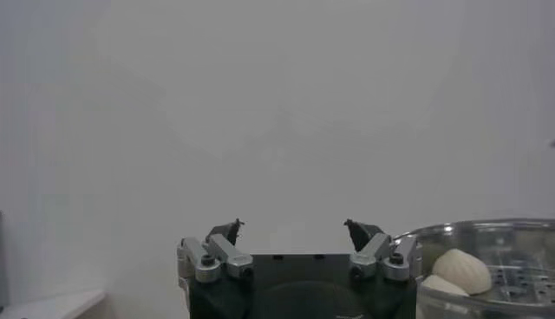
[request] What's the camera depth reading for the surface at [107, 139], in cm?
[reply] 66.3 centimeters
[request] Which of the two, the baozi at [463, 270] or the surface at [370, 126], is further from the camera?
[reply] the surface at [370, 126]
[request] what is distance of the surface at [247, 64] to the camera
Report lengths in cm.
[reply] 65.3 centimeters
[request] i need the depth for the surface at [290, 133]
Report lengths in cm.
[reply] 65.6 centimeters
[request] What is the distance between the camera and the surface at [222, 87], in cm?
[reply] 65.5 centimeters
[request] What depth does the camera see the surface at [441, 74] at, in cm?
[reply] 64.9 centimeters
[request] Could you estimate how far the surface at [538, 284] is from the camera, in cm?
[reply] 39.7 centimeters
